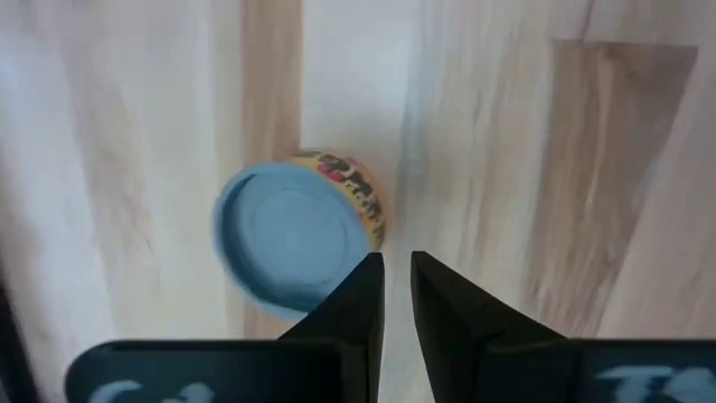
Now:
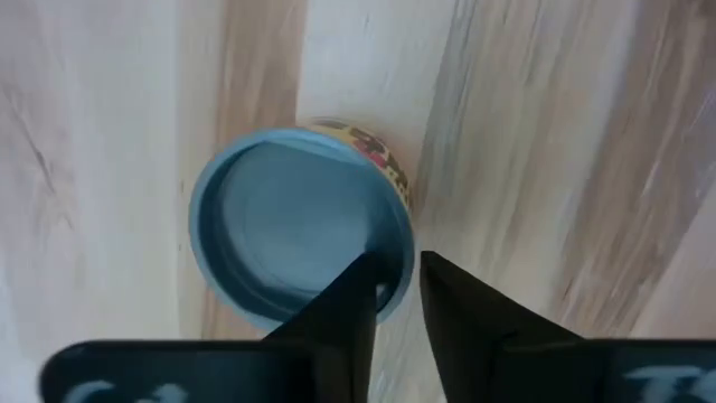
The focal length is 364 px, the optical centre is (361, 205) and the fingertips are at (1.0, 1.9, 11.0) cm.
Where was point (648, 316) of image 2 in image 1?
[612, 314]
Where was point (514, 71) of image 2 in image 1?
[462, 107]
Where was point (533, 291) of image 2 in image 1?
[505, 292]
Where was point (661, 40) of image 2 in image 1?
[579, 83]
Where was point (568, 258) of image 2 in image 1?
[531, 263]
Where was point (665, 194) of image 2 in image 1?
[605, 206]
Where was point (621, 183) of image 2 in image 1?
[566, 197]
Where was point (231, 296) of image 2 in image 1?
[249, 289]
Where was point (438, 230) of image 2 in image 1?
[418, 239]
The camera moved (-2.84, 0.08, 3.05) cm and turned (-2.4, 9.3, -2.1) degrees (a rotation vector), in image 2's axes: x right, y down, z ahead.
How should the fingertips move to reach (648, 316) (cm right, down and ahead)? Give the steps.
Same point in image 1: (612, 314)
Lens distortion: small
Corrected for the turn = (612, 314) rotated by (2.4, -9.3, 2.1) degrees = (527, 296)
Parallax in x = 527 − 648 = -121 px
Pixels from centre = 527 − 361 = 166 px
Depth = (focal length × move right − pixels from centre × move ahead) / parallax = (364 × (-2.84) − 166 × 3.05) / (-121) = (-1033.76 − 506.3) / (-121) = -1540.06 / (-121) = 12.7 cm
Right of the camera ≈ 10.2 cm
Down from the camera ≈ 3.9 cm
From the fingertips = (right, down, depth) − fingertips = (10.2, 3.9, 12.7) − (1.0, 1.9, 11.0) = (9.2, 2.0, 1.7) cm
If I closed now, would that point be between the fingertips? no
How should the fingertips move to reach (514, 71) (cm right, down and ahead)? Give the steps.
Same point in image 1: (462, 107)
Lens distortion: small
Corrected for the turn = (462, 107) rotated by (2.4, -9.3, 2.1) degrees = (405, 96)
Parallax in x = 405 − 514 = -109 px
Pixels from centre = 405 − 361 = 44 px
Depth = (focal length × move right − pixels from centre × move ahead) / parallax = (364 × (-2.84) − 44 × 3.05) / (-109) = (-1033.76 − 134.2) / (-109) = -1167.96 / (-109) = 10.7 cm
Right of the camera = (x − centre x) × depth / focal length = (514 − 361) × 10.7 / 364 = 4.5 cm
Down from the camera = (y − centre y) × depth / focal length = (71 − 205) × 10.7 / 364 = -3.9 cm
From the fingertips = (right, down, depth) − fingertips = (4.5, -3.9, 10.7) − (1.0, 1.9, 11.0) = (3.5, -5.8, -0.3) cm
If I closed now, would that point be between the fingertips? no
